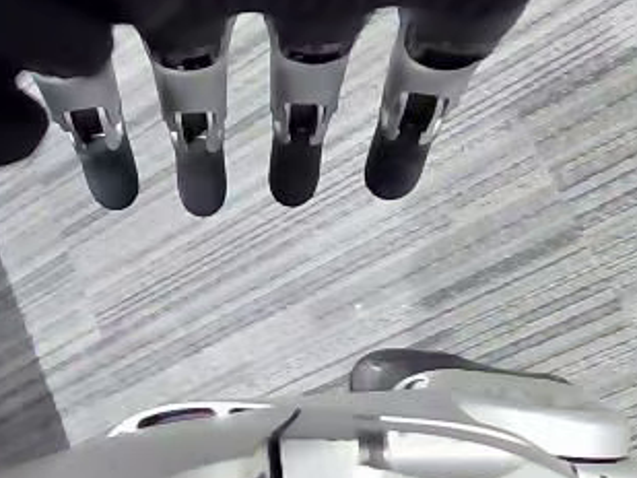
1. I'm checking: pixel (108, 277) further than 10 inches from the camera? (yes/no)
yes
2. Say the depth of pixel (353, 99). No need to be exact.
23 inches
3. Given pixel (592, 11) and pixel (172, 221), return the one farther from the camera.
pixel (172, 221)
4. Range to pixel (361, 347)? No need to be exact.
22 inches
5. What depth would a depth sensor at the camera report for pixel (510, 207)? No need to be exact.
21 inches
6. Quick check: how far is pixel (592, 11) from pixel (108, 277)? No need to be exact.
19 inches
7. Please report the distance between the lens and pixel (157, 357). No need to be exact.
24 inches
